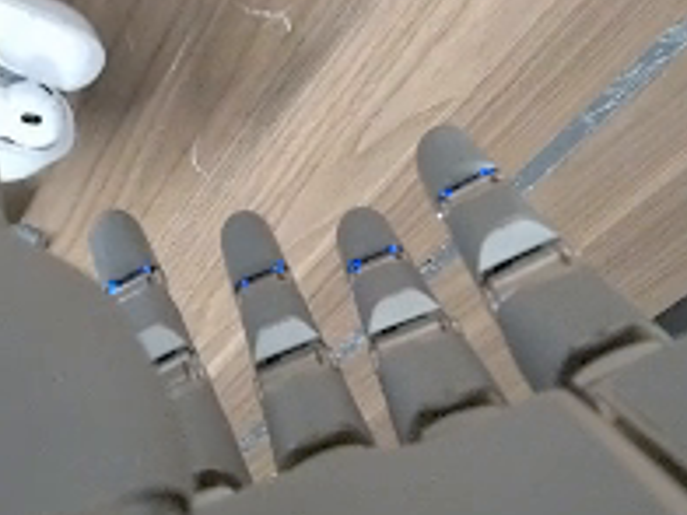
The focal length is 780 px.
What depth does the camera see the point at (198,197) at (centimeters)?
28.1cm

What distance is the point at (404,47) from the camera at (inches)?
10.6in

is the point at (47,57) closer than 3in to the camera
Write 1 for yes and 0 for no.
0

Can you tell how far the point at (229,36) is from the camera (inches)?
9.0in

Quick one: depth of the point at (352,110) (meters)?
0.280m

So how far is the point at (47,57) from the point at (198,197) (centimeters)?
10.4cm

